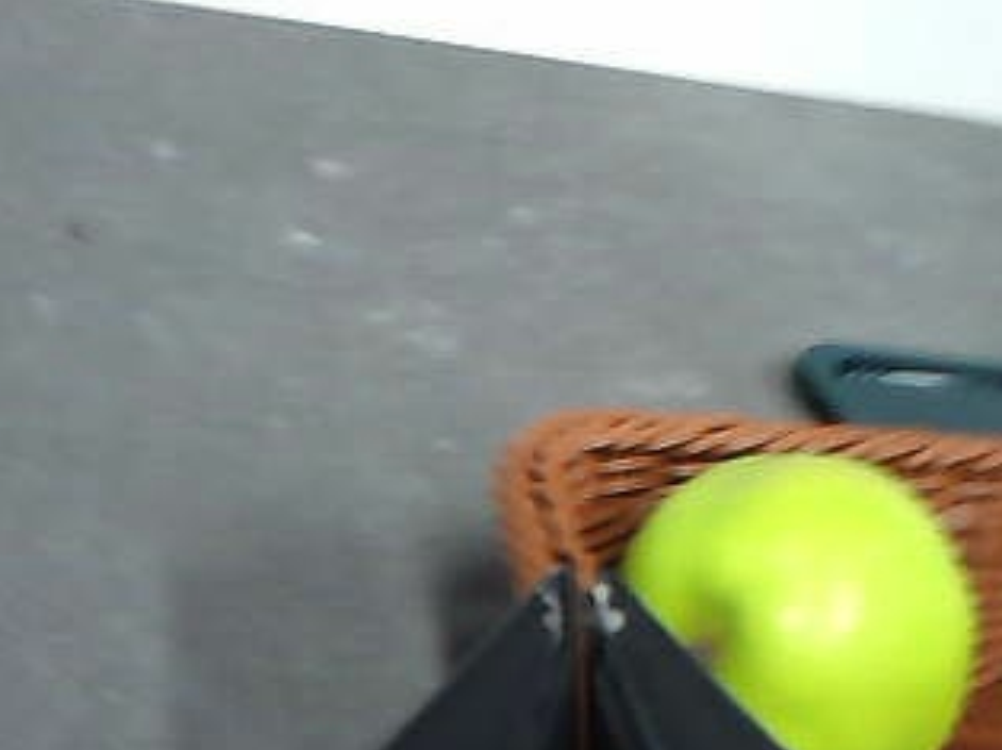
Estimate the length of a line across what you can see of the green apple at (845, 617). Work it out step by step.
Physical span ≈ 6.9 cm
Edge pixels: (700, 472), (953, 725)
Apparent span = √((953 - 700)² + (725 - 472)²) = 358 px
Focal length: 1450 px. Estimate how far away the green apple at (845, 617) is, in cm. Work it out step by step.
Depth = focal length · physical span / apparent span = 1450 · 6.9 / 358 = 27.9 cm
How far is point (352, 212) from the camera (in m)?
0.568
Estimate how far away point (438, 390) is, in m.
0.459
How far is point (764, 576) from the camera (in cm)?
27.0
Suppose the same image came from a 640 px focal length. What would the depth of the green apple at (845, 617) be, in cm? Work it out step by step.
Depth = focal length · physical span / apparent span = 640 · 6.9 / 358 = 12.3 cm
